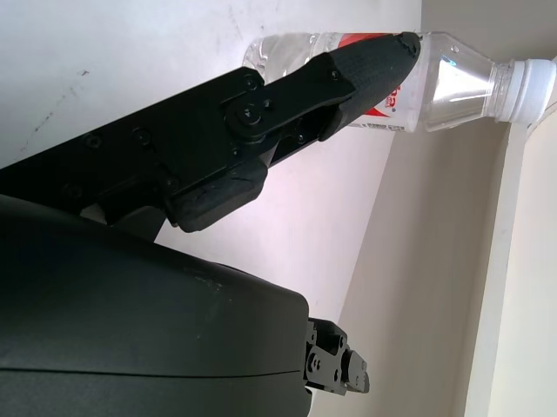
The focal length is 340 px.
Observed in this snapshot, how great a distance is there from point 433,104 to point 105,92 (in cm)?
15.6

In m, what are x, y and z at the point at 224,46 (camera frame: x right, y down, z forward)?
(-0.037, -0.097, 0.203)

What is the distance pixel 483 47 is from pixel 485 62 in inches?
42.07

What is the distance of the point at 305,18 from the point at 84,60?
21.3 cm

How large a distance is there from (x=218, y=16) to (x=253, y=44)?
3.7 centimetres

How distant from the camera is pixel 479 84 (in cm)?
17.1

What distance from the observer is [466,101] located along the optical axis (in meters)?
0.175

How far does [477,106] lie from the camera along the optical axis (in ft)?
0.580

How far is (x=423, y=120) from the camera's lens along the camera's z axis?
185 millimetres

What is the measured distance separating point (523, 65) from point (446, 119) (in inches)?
1.67

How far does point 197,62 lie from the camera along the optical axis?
186 mm

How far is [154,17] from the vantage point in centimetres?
15.5

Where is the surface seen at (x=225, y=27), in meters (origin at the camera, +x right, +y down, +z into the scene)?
(-0.035, -0.108, 0.201)

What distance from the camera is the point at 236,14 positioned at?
0.208m

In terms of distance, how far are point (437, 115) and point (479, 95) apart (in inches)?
0.84

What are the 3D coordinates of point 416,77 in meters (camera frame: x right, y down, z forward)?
(0.065, -0.066, 0.170)

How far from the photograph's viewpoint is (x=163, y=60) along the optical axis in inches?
6.48

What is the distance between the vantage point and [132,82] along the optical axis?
152 millimetres
